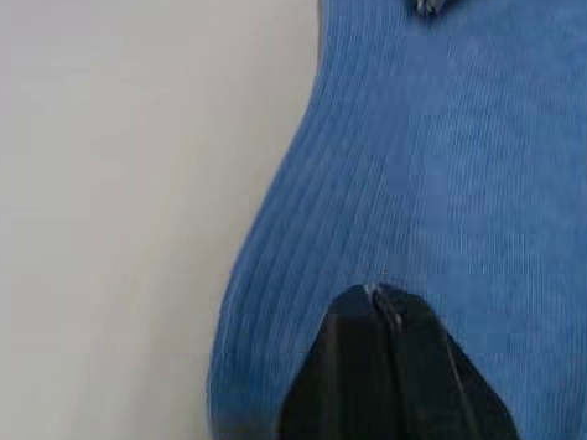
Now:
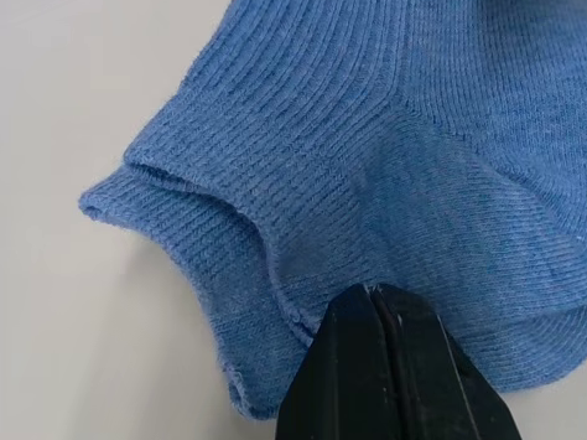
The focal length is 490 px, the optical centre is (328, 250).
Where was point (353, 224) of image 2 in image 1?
hidden
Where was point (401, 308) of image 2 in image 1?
on the gripper
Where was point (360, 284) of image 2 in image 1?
on the gripper
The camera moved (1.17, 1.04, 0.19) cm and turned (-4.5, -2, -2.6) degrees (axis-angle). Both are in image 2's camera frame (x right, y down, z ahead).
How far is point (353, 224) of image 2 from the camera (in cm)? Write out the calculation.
In image 1: hidden, so can't triangulate
Depth by eye ~ 9.7 cm
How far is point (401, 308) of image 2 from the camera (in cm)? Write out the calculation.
In image 1: it moves with the camera, so can't triangulate
Depth by eye ~ 8.1 cm
